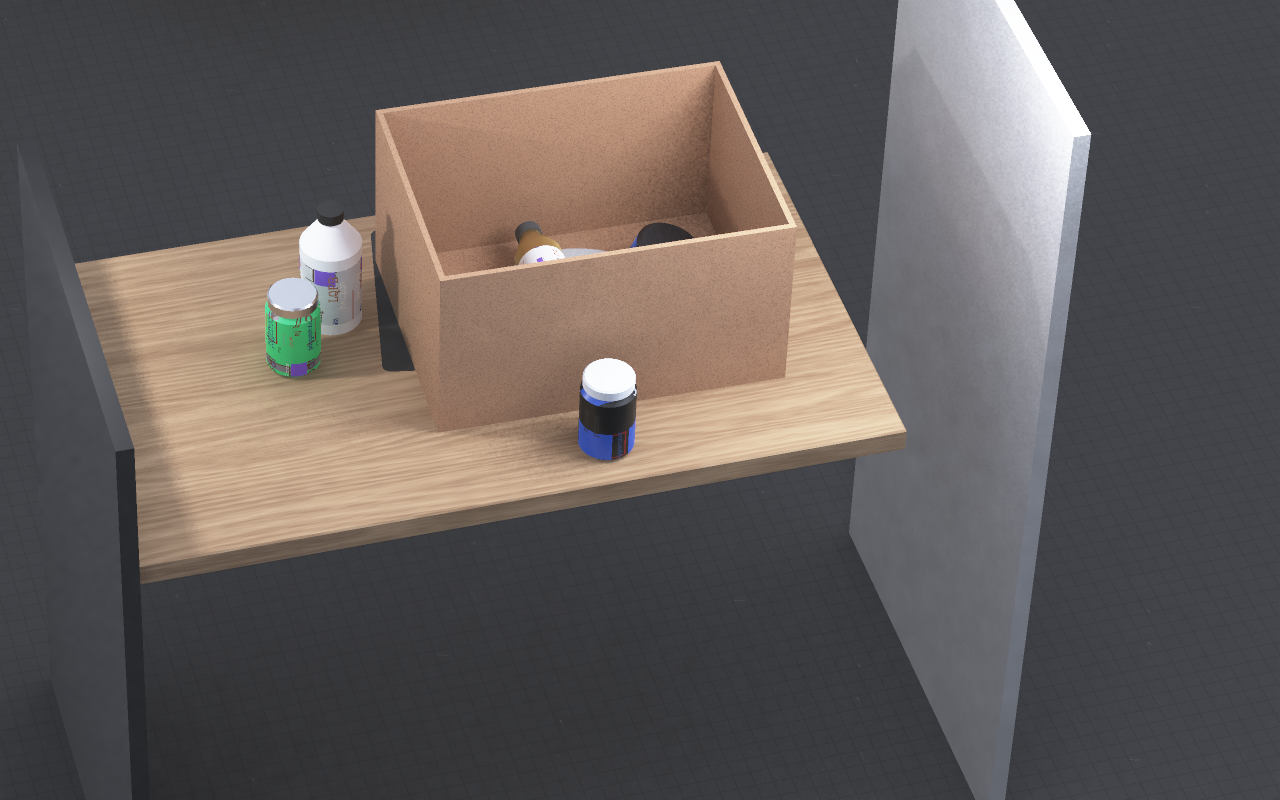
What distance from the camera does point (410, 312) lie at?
5.339 meters

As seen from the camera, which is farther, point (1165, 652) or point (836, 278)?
point (836, 278)

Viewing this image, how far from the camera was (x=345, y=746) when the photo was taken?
5854mm

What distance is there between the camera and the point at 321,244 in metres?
5.329

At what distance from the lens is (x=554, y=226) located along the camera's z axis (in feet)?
18.152

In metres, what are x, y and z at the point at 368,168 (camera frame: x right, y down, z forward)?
(-0.378, -0.322, 6.677)

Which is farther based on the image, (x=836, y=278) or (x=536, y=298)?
(x=836, y=278)

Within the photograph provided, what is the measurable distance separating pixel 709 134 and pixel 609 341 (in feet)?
1.165

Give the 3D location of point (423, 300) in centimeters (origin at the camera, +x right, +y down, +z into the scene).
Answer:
(-23.7, -10.9, 525.3)

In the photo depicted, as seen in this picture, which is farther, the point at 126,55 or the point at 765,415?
the point at 126,55

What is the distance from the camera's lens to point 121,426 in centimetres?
501.2

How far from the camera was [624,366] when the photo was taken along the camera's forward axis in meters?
5.228

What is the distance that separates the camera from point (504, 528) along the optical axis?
615.0cm

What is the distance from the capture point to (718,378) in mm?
5352

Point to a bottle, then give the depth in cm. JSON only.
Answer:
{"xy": [333, 267], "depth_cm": 533.6}

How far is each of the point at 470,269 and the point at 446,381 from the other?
0.282 m

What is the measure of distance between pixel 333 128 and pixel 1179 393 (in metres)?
1.256

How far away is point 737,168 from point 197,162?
4.771ft
